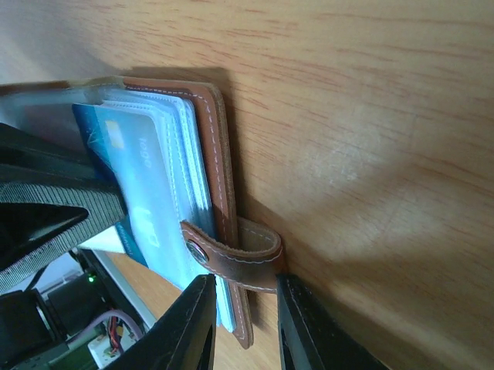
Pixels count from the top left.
Q: In the gripper's own coordinates, how far up or down is the card holder at (216,146) from its approach axis in millimetres?
A: Up: 45 mm
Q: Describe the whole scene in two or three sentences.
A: A brown card holder with pale stitching, a snap strap and clear plastic sleeves lies on a light wooden surface. Black gripper fingers reach in from the bottom edge near the strap, and other dark parts show at the left. In the lower left corner, past the edge of the surface, there is a blurry jumble of cables and other items.
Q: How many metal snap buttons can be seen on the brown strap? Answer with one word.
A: One
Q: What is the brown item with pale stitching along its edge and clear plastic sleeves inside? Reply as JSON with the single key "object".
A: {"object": "card holder"}
Q: If I wanted my jaws lined up with the card holder at (216,146), how far would I slide sideways in millimetres?
A: Left: 8 mm
